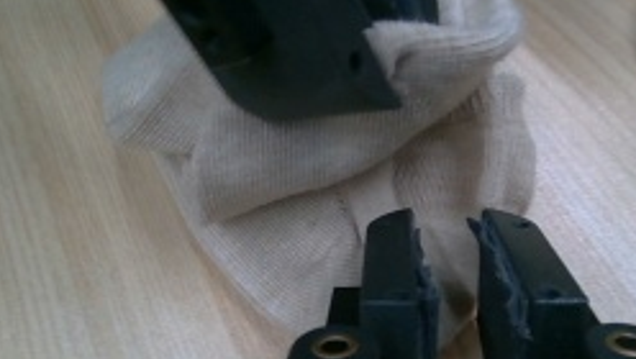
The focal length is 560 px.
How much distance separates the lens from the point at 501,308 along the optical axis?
74 millimetres

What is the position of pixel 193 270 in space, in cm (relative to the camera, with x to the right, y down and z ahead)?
(-2.7, 2.1, 12.9)

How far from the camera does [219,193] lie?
9.6cm

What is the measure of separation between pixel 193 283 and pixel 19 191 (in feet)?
0.18

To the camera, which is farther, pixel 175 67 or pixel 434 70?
pixel 175 67

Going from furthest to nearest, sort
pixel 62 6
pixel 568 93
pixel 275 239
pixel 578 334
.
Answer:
1. pixel 62 6
2. pixel 568 93
3. pixel 275 239
4. pixel 578 334

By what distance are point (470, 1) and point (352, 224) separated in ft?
0.14

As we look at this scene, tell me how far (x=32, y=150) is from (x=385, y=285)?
119mm

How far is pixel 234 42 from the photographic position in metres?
0.07

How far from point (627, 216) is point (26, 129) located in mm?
152

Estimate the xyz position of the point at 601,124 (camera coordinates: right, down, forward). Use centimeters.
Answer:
(6.8, -1.4, 12.7)

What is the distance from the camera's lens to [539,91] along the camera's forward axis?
5.30 inches

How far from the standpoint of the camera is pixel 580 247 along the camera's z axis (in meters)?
0.11

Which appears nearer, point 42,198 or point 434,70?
point 434,70

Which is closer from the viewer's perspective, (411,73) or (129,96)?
(411,73)

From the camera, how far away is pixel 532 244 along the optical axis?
0.253 ft

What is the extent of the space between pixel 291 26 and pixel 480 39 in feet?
0.09

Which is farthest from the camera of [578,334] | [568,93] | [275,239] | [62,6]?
[62,6]

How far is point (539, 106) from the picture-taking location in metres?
0.13

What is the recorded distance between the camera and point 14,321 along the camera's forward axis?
5.21 inches

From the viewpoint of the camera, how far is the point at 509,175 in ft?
0.32

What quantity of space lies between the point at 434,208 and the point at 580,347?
4.1 centimetres

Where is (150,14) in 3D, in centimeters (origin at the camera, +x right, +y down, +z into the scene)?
(-4.7, -4.7, 17.3)
